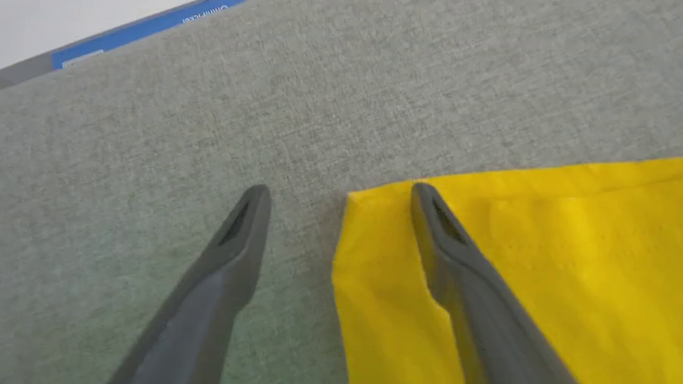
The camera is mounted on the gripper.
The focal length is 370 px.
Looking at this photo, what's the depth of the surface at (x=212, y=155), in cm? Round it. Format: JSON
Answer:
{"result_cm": 11}
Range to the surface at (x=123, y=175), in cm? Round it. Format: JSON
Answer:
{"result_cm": 11}
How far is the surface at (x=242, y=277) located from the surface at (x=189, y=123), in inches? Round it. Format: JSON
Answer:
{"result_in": 2}
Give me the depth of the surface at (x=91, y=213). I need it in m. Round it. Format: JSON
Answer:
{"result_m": 0.11}
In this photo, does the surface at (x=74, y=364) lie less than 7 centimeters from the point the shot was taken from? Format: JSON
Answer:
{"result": false}
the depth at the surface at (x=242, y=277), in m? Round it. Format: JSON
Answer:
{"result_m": 0.09}
